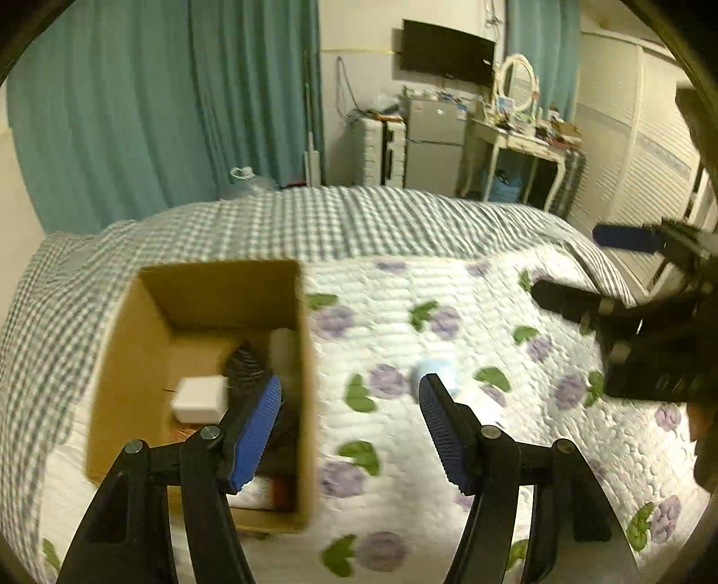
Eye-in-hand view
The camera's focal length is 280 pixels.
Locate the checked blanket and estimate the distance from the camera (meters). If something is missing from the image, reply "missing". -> (314,220), 0.43 m
